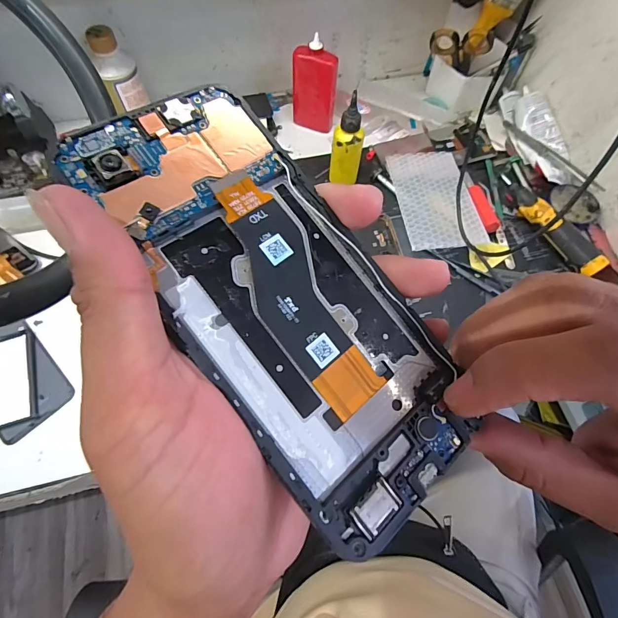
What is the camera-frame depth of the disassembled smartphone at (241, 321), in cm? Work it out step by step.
Opposite edges: (104, 121), (408, 521)
True span parallel to the image plane: about 17.1 cm
Apparent span = sqrt((408 - 104)^2 + (521 - 121)^2) = 502 px
Focal length: about 380 px
Distance = focal length * true span / apparent span = 380 * 17.1 / 502 = 12.9 cm
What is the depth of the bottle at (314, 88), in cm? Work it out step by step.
Opposite edges: (316, 32), (316, 131)
True span parallel to the image plane: about 13.0 cm
Apparent span = 131 - 32 = 99 px
Distance = focal length * true span / apparent span = 380 * 13.0 / 99 = 49.9 cm
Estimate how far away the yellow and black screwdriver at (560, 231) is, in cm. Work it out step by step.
Opposite edges: (513, 184), (611, 282)
True span parallel to the image plane: about 16.7 cm
Apparent span = sqrt((611 - 513)^2 + (282 - 184)^2) = 139 px
Distance = focal length * true span / apparent span = 380 * 16.7 / 139 = 45.7 cm
